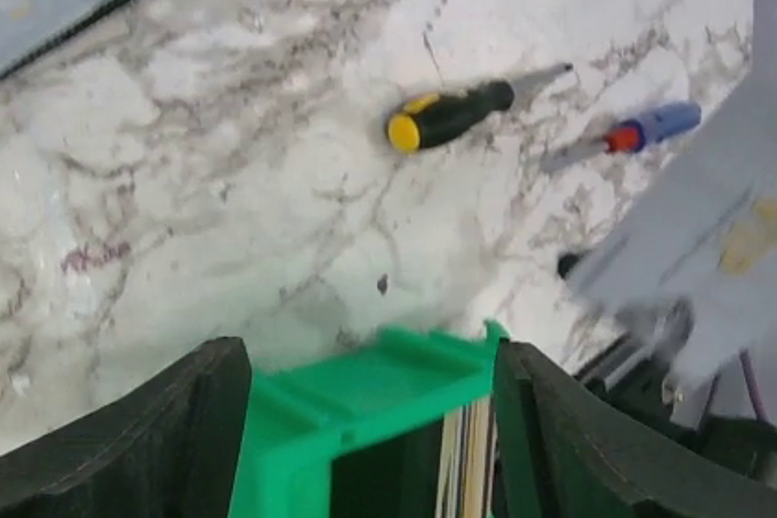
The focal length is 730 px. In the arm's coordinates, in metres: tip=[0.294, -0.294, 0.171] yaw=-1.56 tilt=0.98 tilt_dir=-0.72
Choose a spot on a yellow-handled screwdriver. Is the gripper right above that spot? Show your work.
Yellow-handled screwdriver: pixel (430, 119)
Going straight down, the gripper lands at: (77, 257)
Offset right in the picture ≈ 0.155 m
Offset up in the picture ≈ 0.046 m
Picture right, in the arm's axes = (cos(yaw), sin(yaw)) = (cos(-1.56), sin(-1.56)) = (0.011, -1.000)
Picture up, in the arm's axes = (-sin(yaw), cos(yaw)) = (1.000, 0.011)
Move = offset right · picture right + offset up · picture up = 0.155 · (0.011, -1.000) + 0.046 · (1.000, 0.011) = (0.048, -0.154) m
Goal = tip + move = (0.294, -0.294) + (0.048, -0.154) = (0.342, -0.448) m
Distance to move = √(0.048² + (-0.154)²) = 0.161 m
Lined up (within 0.02 m)? 0.161 ≥ 0.02, so no
